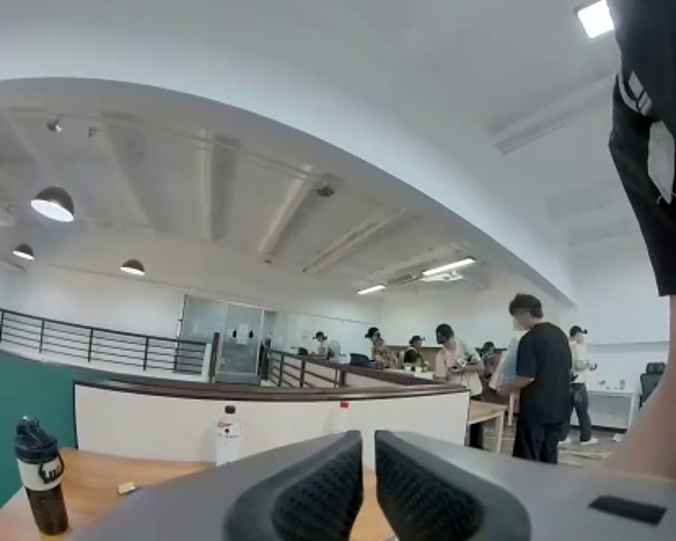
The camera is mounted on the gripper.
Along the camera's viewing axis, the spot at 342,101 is 1.4 metres out.
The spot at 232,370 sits 5.8 metres from the camera.
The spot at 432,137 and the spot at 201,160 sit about 3.4 metres from each other.
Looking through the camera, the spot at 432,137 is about 1.7 metres away.
